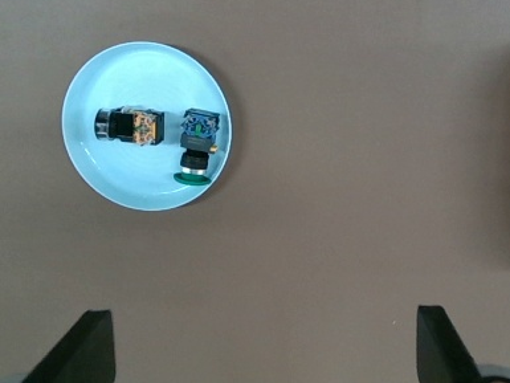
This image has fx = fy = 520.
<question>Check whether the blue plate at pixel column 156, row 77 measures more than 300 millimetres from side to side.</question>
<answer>No</answer>
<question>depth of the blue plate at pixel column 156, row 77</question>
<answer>Measured from the camera, the blue plate at pixel column 156, row 77 is 55.3 centimetres away.</answer>
